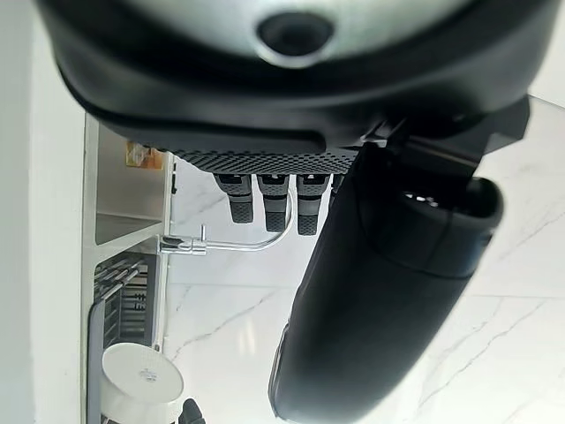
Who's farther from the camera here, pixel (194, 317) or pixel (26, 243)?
pixel (194, 317)

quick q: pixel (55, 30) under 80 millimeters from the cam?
yep

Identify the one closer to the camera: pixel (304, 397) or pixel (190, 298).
pixel (304, 397)

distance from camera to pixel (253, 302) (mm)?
about 792 millimeters

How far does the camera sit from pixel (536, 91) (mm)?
about 792 millimeters

